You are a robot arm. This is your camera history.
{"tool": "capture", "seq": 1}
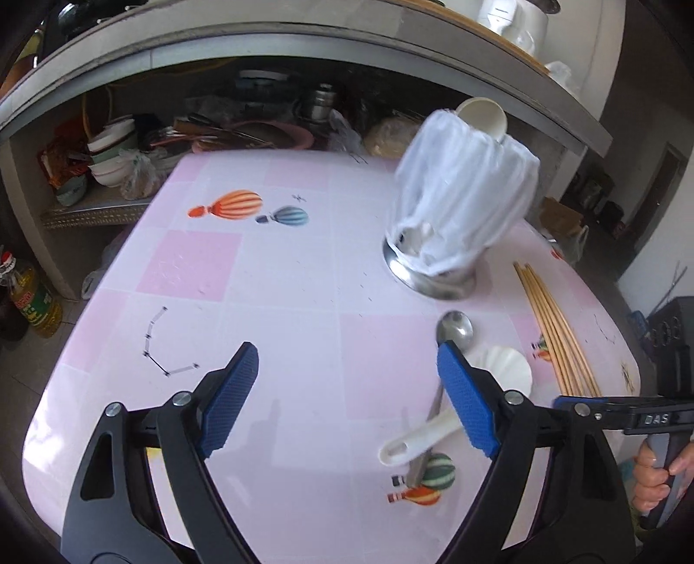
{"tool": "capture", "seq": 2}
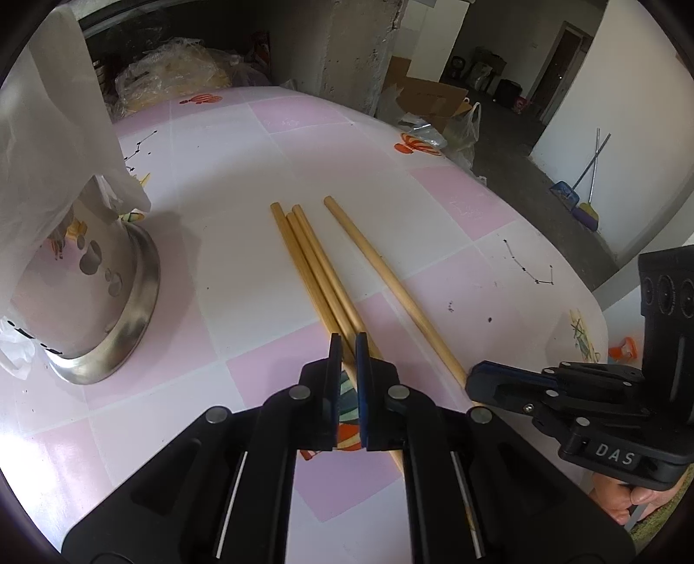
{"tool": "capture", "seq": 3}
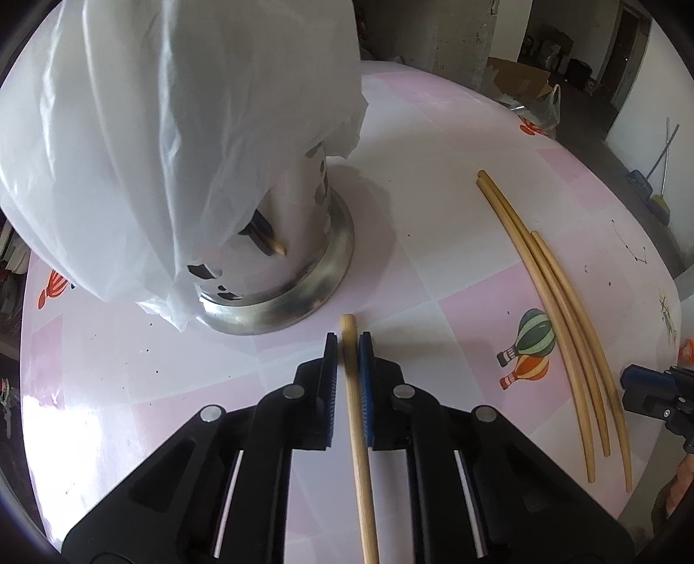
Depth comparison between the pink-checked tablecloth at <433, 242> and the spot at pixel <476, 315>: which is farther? pink-checked tablecloth at <433, 242>
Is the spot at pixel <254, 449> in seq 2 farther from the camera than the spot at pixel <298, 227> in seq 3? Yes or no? No
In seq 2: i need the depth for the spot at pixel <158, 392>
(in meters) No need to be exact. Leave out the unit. 0.10
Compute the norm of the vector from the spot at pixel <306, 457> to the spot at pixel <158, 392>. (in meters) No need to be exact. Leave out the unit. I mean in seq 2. 0.08
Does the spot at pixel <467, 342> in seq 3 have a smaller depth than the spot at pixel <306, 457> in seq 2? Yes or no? No
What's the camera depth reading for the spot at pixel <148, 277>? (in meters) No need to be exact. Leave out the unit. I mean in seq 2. 0.13
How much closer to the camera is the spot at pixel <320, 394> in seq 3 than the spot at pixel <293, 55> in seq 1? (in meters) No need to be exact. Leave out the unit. 0.21
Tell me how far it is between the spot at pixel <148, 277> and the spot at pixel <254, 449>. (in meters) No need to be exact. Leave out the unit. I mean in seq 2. 0.13
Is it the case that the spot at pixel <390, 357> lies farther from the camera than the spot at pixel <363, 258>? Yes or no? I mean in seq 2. No
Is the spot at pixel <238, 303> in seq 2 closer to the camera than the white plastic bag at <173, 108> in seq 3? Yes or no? No
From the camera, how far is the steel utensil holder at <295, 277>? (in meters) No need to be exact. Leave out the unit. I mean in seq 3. 0.13
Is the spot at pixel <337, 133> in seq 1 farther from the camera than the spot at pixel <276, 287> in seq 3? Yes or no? Yes
